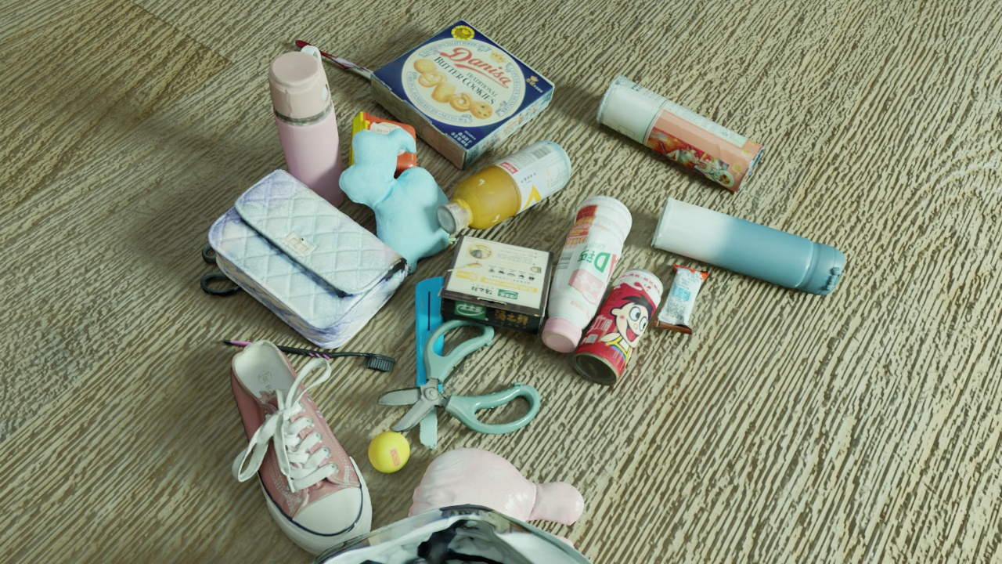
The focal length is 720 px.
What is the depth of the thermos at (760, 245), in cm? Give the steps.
Edge pixels: (658, 221), (840, 275)
True size across the line of sight ≈ 22.8 cm
Size in the image = sqrt((840 - 658)^2 + (275 - 221)^2) = 190 px
Distance from the camera = focal length * true size / size in the image = 720 * 22.8 / 190 = 86.4 cm
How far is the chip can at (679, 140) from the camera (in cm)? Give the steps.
Edge pixels: (604, 94), (751, 170)
True size across the line of sight ≈ 22.0 cm
Size in the image = sqrt((751 - 604)^2 + (170 - 94)^2) = 165 px
Distance from the camera = focal length * true size / size in the image = 720 * 22.0 / 165 = 96.0 cm
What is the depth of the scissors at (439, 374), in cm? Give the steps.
Edge pixels: (379, 399), (540, 399)
True size across the line of sight ≈ 16.9 cm
Size in the image = 540 - 379 = 161 px
Distance from the camera = focal length * true size / size in the image = 720 * 16.9 / 161 = 75.6 cm
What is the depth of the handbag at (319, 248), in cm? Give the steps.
Edge pixels: (234, 204), (376, 314)
True size across the line of sight ≈ 19.9 cm
Size in the image = sqrt((376 - 234)^2 + (314 - 204)^2) = 180 px
Distance from the camera = focal length * true size / size in the image = 720 * 19.9 / 180 = 79.6 cm
